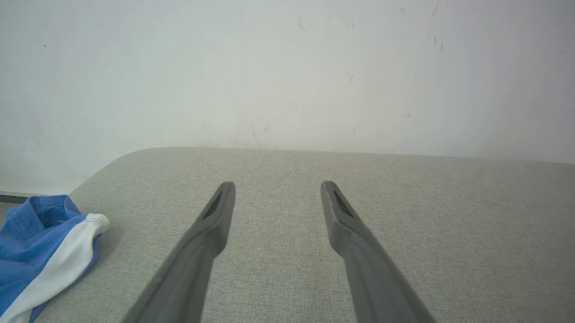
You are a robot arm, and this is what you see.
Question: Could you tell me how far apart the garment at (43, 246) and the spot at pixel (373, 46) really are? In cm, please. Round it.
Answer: 62 centimetres.

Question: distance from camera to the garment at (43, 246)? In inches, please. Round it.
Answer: 9 inches.

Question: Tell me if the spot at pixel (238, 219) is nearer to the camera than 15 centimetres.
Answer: Nope.

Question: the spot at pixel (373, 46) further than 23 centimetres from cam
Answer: Yep.

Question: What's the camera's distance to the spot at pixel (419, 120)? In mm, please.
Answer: 549 millimetres.

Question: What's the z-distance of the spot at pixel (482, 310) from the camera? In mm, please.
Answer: 193 millimetres.

